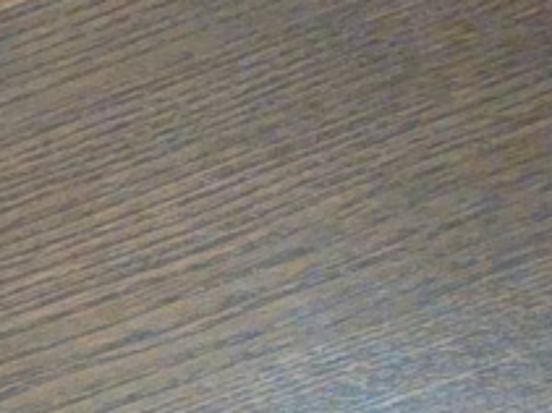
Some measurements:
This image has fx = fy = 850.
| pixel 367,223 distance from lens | 8.8 inches. |
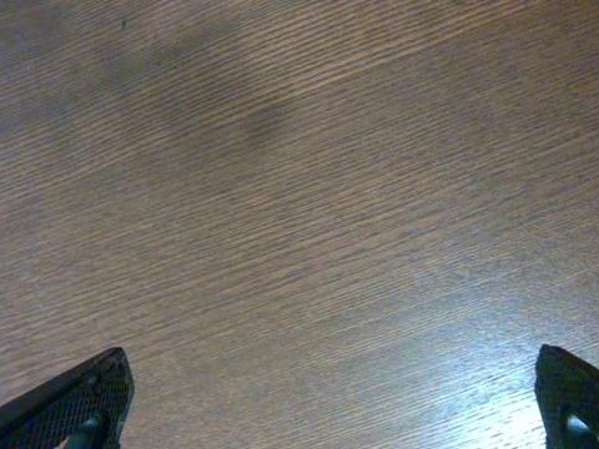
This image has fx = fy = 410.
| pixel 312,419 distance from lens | 8.5 inches. |
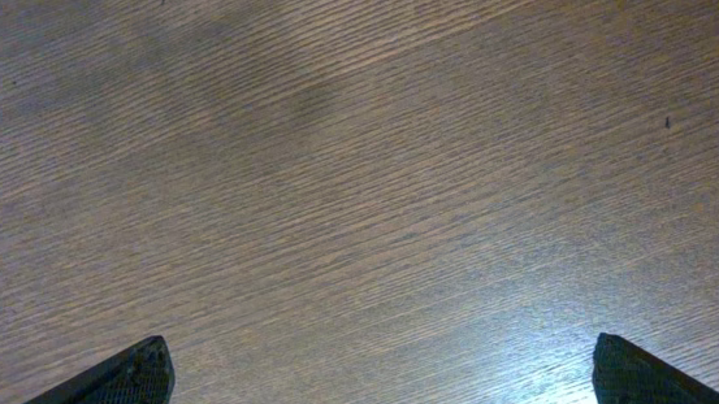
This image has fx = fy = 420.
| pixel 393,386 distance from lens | 8.4 inches. |
